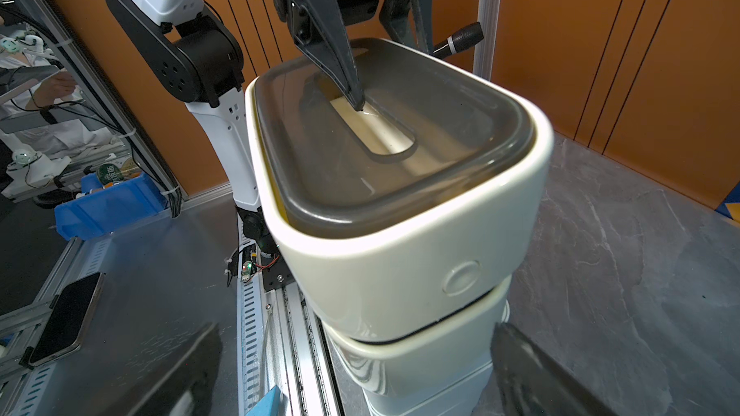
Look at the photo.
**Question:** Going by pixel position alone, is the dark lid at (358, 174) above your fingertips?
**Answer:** Yes.

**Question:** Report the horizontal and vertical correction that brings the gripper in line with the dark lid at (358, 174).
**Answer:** Left by 0.000 m, up by 0.045 m.

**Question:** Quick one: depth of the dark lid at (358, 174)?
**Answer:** 0.102 m.

